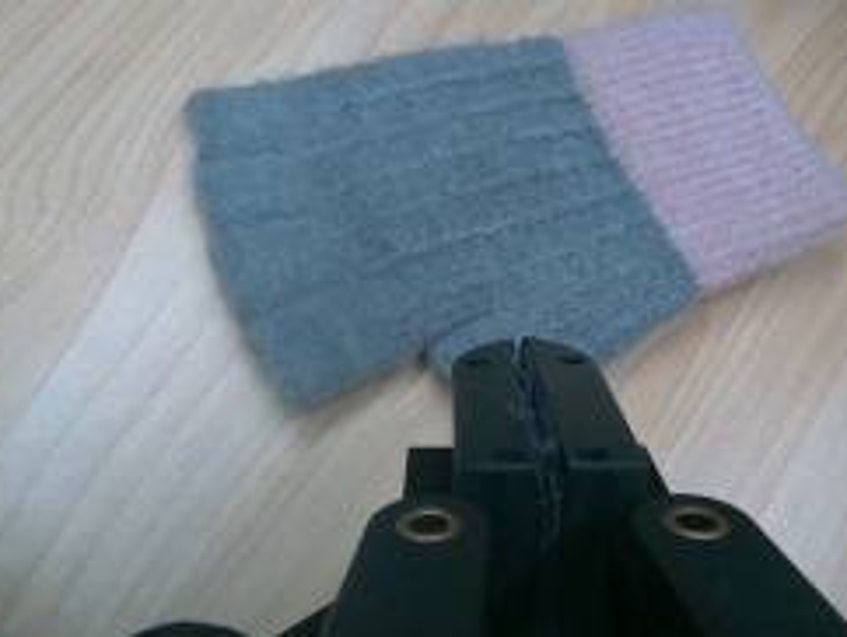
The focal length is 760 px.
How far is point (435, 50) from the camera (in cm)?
20.6
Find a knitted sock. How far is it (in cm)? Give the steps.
Pixel: (463, 197)
Endpoints: (210, 254), (819, 157)
Apparent size = √((819 − 210)² + (254 − 157)²) = 617 px
Actual size ≈ 16.1 cm
Distance = focal length × actual size / apparent size = 760 × 16.1 / 617 = 19.8 cm
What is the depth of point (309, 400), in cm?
17.6
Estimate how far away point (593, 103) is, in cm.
20.3
